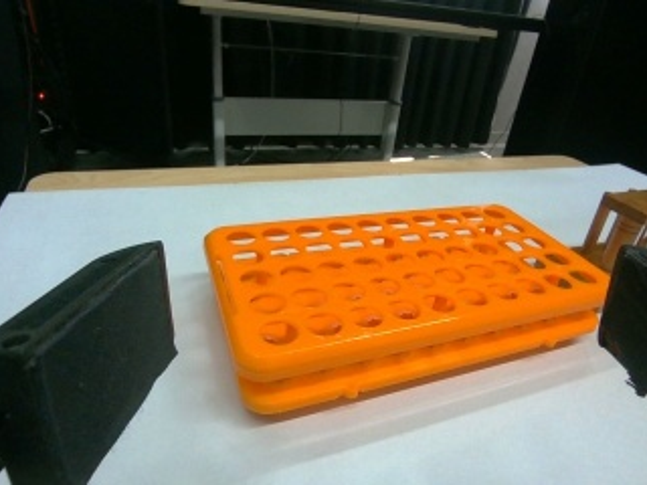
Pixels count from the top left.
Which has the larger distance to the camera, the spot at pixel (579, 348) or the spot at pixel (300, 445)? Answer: Of the two, the spot at pixel (579, 348) and the spot at pixel (300, 445), the farther is the spot at pixel (579, 348).
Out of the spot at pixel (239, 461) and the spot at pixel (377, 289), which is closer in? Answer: For the spot at pixel (239, 461) versus the spot at pixel (377, 289), closer to the camera is the spot at pixel (239, 461).
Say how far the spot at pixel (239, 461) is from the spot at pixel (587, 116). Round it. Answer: The spot at pixel (239, 461) and the spot at pixel (587, 116) sit about 146 cm from each other.
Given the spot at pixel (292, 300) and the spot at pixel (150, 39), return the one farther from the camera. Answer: Checking the spot at pixel (292, 300) against the spot at pixel (150, 39), the farther from the camera turns out to be the spot at pixel (150, 39).
